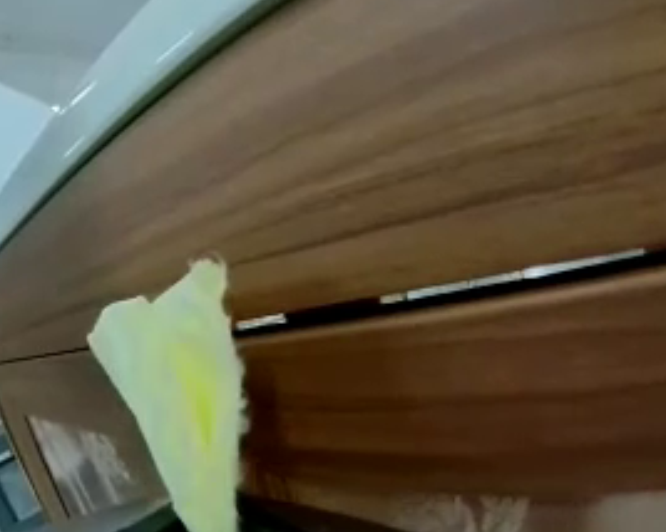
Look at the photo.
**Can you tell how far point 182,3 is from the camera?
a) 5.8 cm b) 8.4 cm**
b) 8.4 cm

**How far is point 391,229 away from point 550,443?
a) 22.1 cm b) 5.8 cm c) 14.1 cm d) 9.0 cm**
b) 5.8 cm

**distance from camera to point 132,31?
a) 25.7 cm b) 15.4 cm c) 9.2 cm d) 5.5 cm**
c) 9.2 cm

